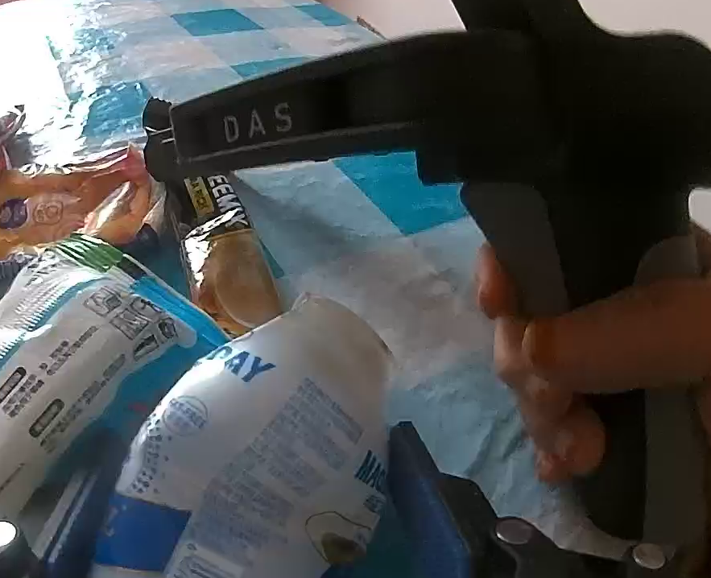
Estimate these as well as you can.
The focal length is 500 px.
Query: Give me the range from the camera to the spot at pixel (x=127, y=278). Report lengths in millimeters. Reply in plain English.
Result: The spot at pixel (x=127, y=278) sits 117 mm from the camera.
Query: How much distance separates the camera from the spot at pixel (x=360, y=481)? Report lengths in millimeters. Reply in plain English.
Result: The spot at pixel (x=360, y=481) sits 98 mm from the camera.
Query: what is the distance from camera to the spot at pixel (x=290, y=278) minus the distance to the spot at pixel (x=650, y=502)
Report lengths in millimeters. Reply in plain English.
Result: How much farther the spot at pixel (x=290, y=278) is than the spot at pixel (x=650, y=502) from the camera: 59 mm.
